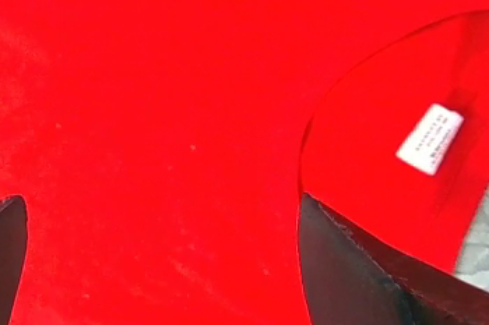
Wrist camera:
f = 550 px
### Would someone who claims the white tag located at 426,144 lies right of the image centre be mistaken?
no

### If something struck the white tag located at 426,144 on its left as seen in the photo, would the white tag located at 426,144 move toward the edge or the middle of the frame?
the edge

